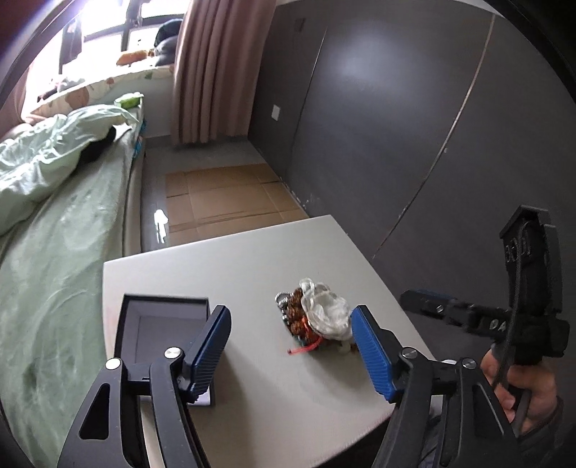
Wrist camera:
how far away is the surface at (x=275, y=196) from the camera in this shot
I need it in cm. Round it. Number only.

122

Which is closer: the surface at (x=343, y=260), the surface at (x=306, y=203)?

surface at (x=343, y=260)

I'd like the distance from the camera to the surface at (x=421, y=330). I need it in cm. Round it. Number only.

66

What's the depth of the surface at (x=309, y=283) in this frame in cm? Round it. Number only.

29

Say the depth of the surface at (x=345, y=401). I need it in cm. Round it. Number only.

23

The surface at (x=240, y=399) is how far from the camera in cm? Round it. Number only.

21

Give an estimate of the distance between the surface at (x=275, y=196) and the surface at (x=306, y=203). I need it in cm. Round it. Number only.

19

